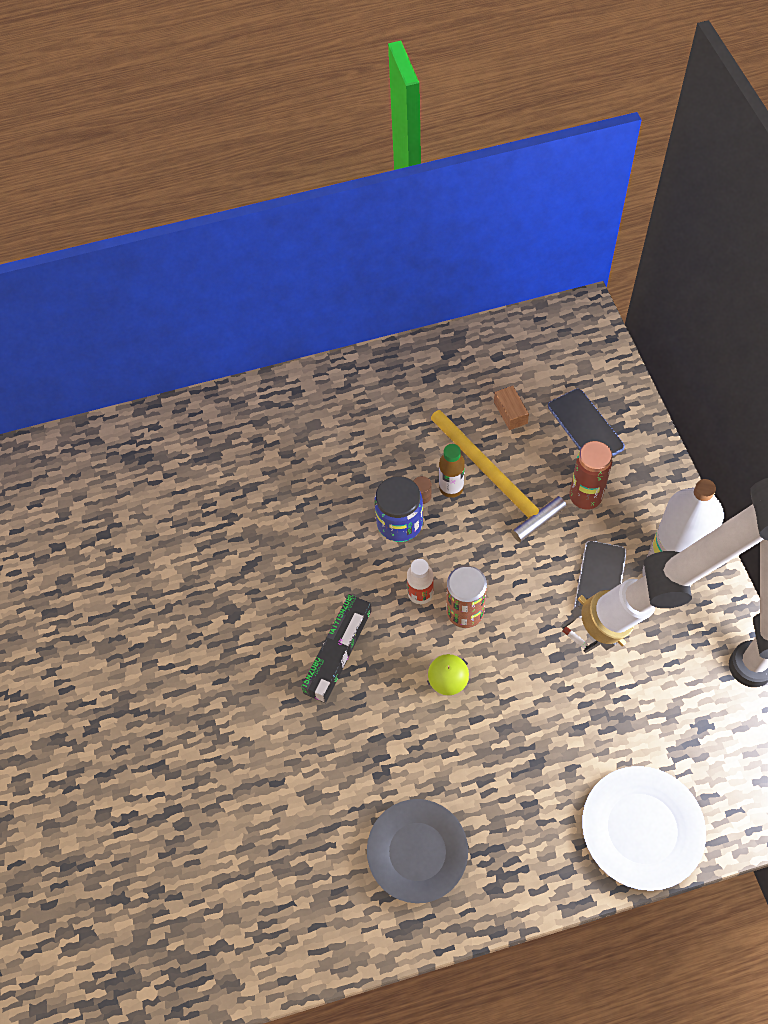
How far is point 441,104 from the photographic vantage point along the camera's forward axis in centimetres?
380.8

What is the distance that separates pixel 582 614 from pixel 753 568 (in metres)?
0.649

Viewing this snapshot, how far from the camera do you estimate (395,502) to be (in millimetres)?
1886

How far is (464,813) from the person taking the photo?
1.732 m

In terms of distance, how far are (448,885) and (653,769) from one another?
376 millimetres

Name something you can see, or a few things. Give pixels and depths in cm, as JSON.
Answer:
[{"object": "jar", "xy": [398, 509], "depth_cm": 187.9}, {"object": "phone", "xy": [584, 421], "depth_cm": 206.2}]

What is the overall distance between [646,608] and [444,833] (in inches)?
19.79

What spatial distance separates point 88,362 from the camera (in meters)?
2.010

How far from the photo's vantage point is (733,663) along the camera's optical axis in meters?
1.798

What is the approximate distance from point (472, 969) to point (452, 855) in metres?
0.937

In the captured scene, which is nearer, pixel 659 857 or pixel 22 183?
pixel 659 857

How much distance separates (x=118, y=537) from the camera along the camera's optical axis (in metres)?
1.997

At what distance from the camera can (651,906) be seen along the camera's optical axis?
8.268 ft

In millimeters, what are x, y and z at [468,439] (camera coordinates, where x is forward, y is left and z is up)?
(2038, -159, 137)

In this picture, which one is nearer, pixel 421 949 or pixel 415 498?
pixel 421 949

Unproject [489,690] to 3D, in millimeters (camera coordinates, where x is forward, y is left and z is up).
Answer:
(1827, -178, -301)

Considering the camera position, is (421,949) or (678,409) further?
(678,409)

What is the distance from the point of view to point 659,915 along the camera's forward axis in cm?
251.0
